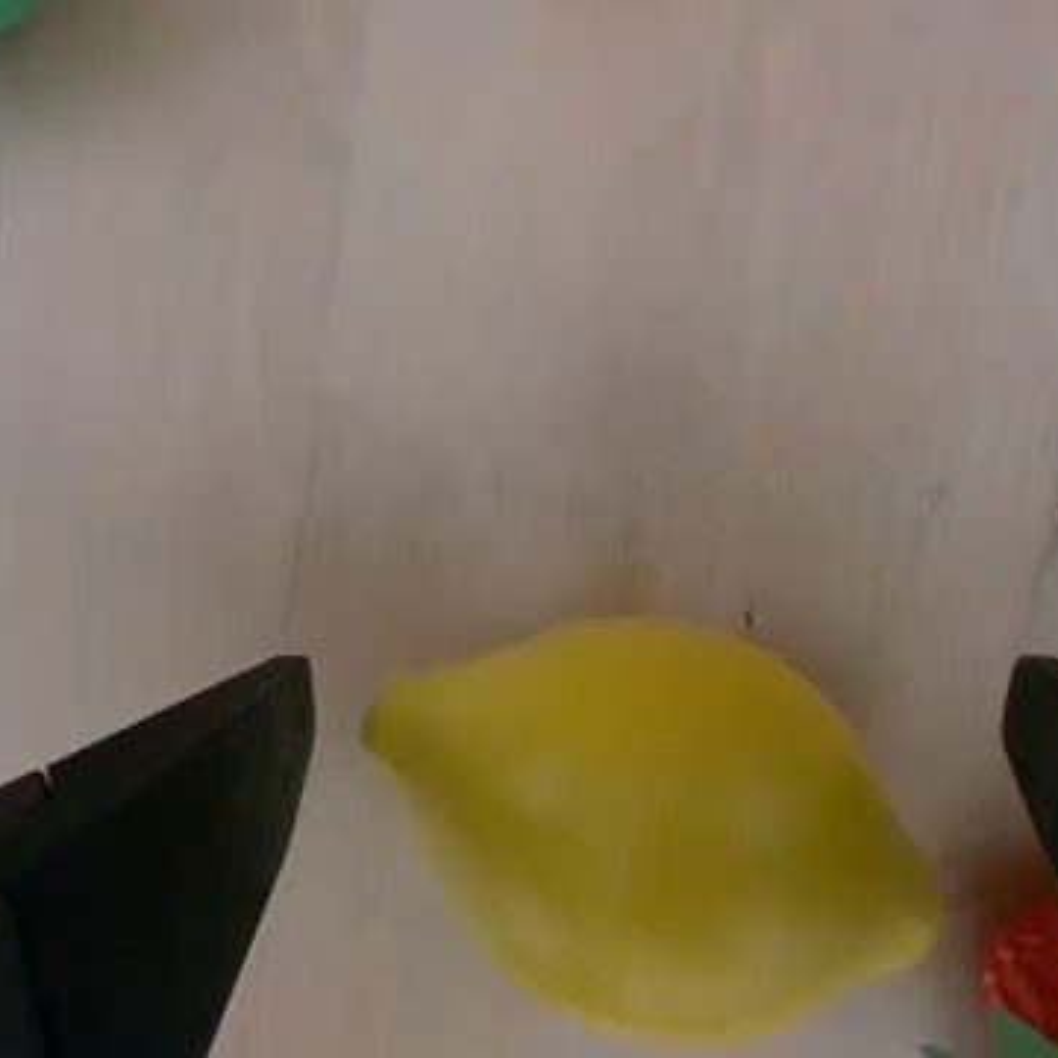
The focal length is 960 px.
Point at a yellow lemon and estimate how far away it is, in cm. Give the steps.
Location: (645, 824)
Endpoints: (465, 920), (848, 721)
Size in the image = sqrt((848 - 465)^2 + (920 - 721)^2) = 432 px
Physical size ≈ 4.5 cm
Distance from the camera = focal length * physical size / size in the image = 960 * 4.5 / 432 = 10.0 cm
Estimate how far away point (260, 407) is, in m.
0.118
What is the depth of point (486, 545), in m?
0.118
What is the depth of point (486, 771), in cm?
9.7
